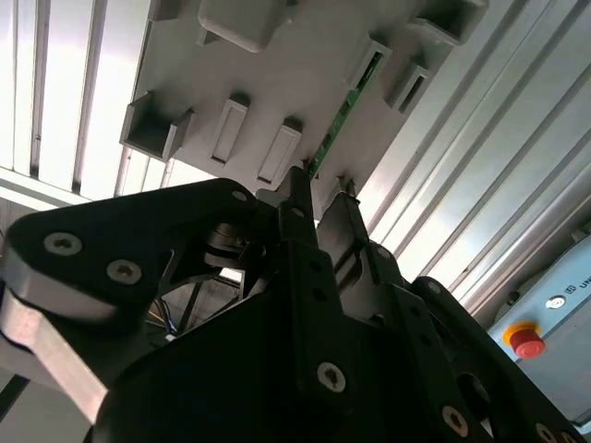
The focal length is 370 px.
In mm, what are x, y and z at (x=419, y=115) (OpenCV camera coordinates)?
(104, -85, 301)

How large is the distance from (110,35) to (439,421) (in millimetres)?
325

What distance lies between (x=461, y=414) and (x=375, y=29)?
26.3 centimetres

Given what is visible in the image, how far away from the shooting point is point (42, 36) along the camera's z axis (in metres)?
0.283

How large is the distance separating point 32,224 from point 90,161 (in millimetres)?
303

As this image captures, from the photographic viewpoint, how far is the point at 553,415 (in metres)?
0.087

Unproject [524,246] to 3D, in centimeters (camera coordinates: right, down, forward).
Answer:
(23.1, 2.8, 36.5)

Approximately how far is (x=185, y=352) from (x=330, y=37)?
10.25 inches

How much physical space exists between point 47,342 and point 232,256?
5.7 cm

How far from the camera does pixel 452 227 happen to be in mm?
357

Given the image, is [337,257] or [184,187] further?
[337,257]

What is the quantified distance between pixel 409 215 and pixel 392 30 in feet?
0.541

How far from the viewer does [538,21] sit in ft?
0.859

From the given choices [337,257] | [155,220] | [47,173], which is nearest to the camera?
[155,220]

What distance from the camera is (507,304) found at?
0.384 meters

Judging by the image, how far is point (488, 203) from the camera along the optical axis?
13.42 inches

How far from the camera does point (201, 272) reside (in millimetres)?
109

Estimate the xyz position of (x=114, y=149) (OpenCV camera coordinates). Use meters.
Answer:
(-0.163, -0.063, 0.331)

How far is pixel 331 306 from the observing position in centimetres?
8.3

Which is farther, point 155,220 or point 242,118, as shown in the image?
point 242,118

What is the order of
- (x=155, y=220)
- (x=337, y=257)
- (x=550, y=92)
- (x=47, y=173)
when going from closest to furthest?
(x=155, y=220) → (x=337, y=257) → (x=550, y=92) → (x=47, y=173)

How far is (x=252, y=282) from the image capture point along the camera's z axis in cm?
11.1
